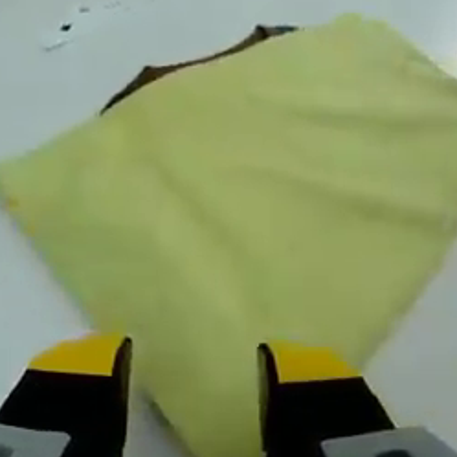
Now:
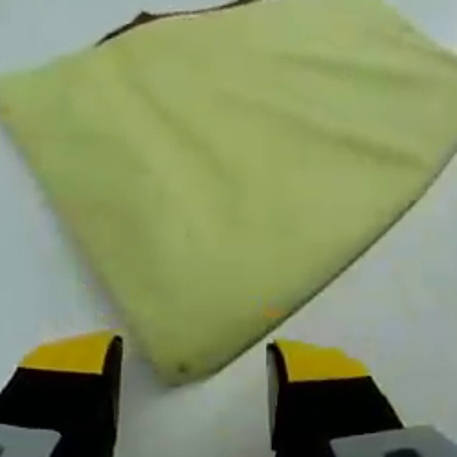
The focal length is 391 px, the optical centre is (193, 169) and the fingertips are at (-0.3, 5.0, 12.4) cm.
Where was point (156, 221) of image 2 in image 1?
[185, 319]
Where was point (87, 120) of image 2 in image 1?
[99, 206]
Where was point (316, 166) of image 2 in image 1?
[340, 241]
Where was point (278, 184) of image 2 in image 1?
[303, 267]
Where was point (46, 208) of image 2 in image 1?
[64, 304]
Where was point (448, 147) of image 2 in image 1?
out of view
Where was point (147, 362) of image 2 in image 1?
[174, 442]
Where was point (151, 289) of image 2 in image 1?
[179, 381]
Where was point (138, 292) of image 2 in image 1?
[165, 385]
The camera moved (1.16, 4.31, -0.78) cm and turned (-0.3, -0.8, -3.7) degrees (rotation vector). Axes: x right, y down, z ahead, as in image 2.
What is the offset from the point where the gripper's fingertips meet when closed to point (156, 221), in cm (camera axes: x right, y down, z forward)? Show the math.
In image 1: (185, 319)
Lens distortion: too large to triangulate
Depth by eye ≈ 17.0 cm
Right of the camera = (x - centre x) × depth / focal length = (156 - 193) × 17.0 / 391 = -1.6 cm
Down from the camera = (y - centre y) × depth / focal length = (221 - 169) × 17.0 / 391 = 2.3 cm
Offset = (right, down, depth) - fingertips = (-1.6, 2.3, 17.0) - (-0.3, 5.0, 12.4) = (-1.3, -2.7, 4.6) cm
Would the fingertips close on that exact spot? no
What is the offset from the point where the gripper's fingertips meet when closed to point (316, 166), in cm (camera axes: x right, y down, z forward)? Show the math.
In image 1: (340, 241)
Lens distortion: noticeable, but triangulation still works here
Corrected for the turn = (340, 241) rotated by (0.3, 0.8, 3.7) degrees = (341, 249)
Parallax in y = 249 - 166 = 83 px
Pixels from centre = 249 - 169 = 80 px
Depth = (focal length × move down - pixels from centre × move ahead) / parallax = (391 × 4.31 - 80 × (-0.78)) / 83 = (1685.21 - (-62.4)) / 83 = 1747.61 / 83 = 21.1 cm
Right of the camera ≈ 6.9 cm
Down from the camera ≈ -0.2 cm
Offset = (right, down, depth) - fingertips = (6.9, -0.2, 21.1) - (-0.3, 5.0, 12.4) = (7.2, -5.2, 8.7) cm
Would the fingertips close on that exact spot? no
